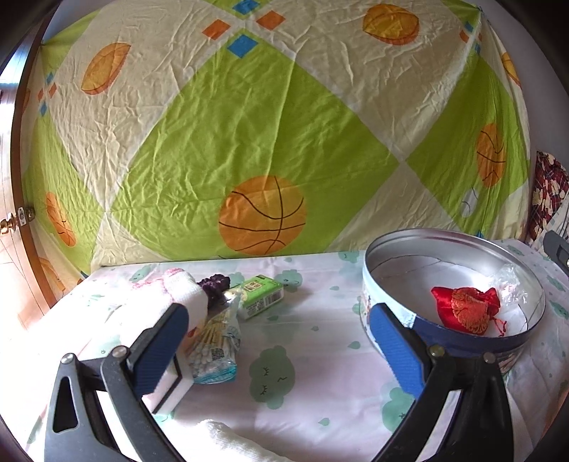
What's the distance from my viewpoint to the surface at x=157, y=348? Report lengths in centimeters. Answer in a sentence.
Looking through the camera, the surface at x=157, y=348 is about 7.4 centimeters away.
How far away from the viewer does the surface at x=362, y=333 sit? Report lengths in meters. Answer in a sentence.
The z-distance from the camera to the surface at x=362, y=333 is 0.216 meters.
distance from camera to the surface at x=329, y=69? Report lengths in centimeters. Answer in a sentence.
The depth of the surface at x=329, y=69 is 24.9 centimeters.
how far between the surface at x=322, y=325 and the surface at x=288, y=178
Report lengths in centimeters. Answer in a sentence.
Going straight from the surface at x=322, y=325 to the surface at x=288, y=178 covers 21.5 centimeters.
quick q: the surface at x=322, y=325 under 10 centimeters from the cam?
no
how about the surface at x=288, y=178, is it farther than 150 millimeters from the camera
yes
